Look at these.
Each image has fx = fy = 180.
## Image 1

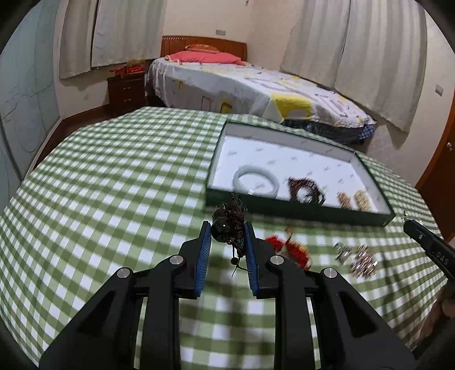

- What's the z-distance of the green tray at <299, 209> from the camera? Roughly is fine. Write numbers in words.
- Twenty centimetres.
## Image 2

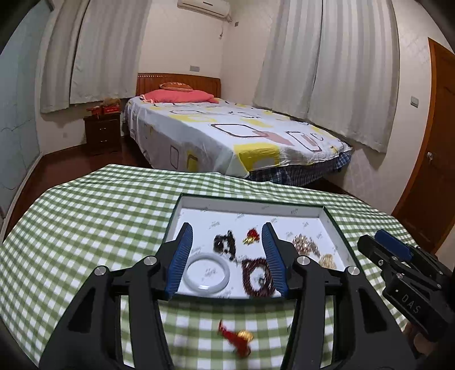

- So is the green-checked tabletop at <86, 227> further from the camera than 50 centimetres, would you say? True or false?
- False.
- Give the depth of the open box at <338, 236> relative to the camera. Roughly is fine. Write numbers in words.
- Twenty-nine centimetres.
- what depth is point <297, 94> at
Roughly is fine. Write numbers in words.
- One hundred fifty-five centimetres.
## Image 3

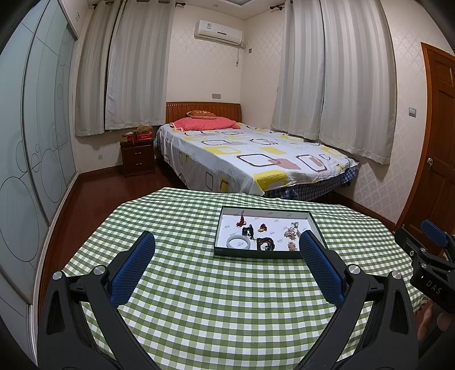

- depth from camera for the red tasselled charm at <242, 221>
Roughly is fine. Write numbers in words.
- Fifty-eight centimetres.
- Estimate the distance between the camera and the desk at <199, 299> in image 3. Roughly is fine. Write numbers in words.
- Thirty-one centimetres.
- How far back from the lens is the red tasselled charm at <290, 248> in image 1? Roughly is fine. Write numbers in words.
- Seventeen centimetres.
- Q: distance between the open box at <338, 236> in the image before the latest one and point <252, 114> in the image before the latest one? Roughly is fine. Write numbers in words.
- One hundred thirty-four centimetres.
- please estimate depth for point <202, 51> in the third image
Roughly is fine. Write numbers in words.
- Two hundred twenty-one centimetres.
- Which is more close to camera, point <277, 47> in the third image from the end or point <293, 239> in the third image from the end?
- Point <293, 239> in the third image from the end.
